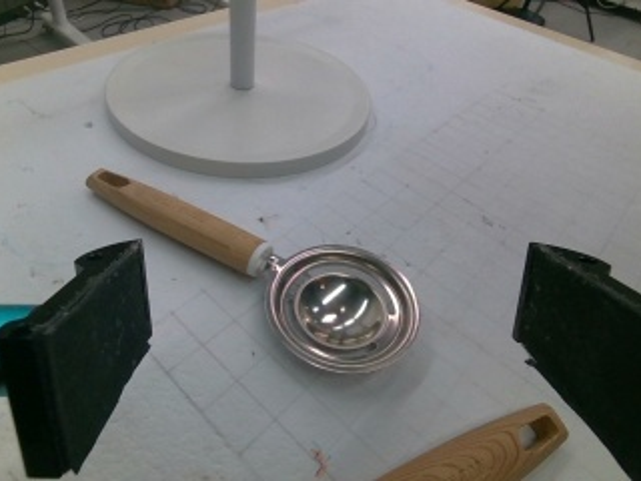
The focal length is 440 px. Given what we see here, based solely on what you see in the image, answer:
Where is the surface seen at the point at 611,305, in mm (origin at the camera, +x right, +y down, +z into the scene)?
(48, 11, 75)

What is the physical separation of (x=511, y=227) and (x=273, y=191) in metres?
0.16

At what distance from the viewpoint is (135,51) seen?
36.2cm

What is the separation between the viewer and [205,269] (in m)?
0.23

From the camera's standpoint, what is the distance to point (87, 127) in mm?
298

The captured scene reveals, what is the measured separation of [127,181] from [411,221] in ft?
0.57

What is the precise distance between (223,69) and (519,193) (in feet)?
0.83

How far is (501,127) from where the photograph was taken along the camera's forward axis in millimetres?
379

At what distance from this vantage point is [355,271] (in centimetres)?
22.9

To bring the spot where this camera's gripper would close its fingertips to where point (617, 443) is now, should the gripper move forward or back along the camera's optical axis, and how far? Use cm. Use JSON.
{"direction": "back", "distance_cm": 4.0}

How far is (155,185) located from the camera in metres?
0.27

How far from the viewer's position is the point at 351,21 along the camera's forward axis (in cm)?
50.4

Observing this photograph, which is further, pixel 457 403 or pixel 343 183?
pixel 343 183

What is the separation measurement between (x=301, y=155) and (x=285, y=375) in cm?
15.3

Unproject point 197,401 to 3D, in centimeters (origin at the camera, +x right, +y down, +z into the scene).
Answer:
(-5.2, 6.8, 18.0)

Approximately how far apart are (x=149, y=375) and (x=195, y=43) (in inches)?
12.43

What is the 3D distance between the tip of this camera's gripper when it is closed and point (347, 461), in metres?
0.10

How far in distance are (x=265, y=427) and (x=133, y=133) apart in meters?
0.21

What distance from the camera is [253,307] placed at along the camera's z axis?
0.22 meters

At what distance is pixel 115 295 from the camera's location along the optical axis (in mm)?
80

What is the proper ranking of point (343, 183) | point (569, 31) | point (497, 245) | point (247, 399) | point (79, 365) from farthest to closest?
point (569, 31) > point (343, 183) > point (497, 245) > point (247, 399) > point (79, 365)

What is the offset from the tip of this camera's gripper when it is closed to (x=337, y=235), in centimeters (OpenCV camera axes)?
(0.8, -1.0, 14.7)

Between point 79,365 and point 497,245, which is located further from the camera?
point 497,245

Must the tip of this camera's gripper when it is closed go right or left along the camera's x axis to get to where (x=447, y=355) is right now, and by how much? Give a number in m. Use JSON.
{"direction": "right", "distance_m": 0.060}

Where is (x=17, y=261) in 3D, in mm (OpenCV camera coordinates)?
(-157, 11, 213)

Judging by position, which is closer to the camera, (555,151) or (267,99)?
(267,99)

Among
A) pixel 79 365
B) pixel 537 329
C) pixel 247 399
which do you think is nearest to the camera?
pixel 79 365
